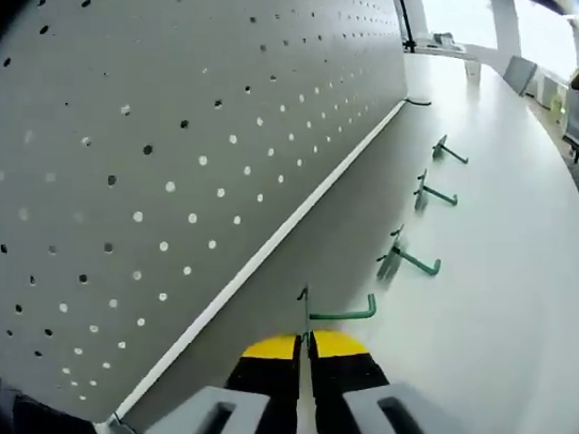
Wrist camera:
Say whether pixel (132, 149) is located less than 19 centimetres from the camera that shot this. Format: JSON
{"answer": true}
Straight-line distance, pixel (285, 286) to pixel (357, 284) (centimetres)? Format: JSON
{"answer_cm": 5.4}
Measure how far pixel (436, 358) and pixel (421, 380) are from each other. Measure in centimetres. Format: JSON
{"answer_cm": 1.7}
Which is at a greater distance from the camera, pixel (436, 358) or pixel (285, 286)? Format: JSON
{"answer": "pixel (285, 286)"}
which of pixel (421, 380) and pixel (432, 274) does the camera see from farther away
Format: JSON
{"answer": "pixel (432, 274)"}
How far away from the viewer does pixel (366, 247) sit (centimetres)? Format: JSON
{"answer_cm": 17.2}
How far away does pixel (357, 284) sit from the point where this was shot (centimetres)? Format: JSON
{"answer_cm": 15.1}
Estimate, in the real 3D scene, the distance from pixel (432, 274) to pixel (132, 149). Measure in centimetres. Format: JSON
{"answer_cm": 20.3}
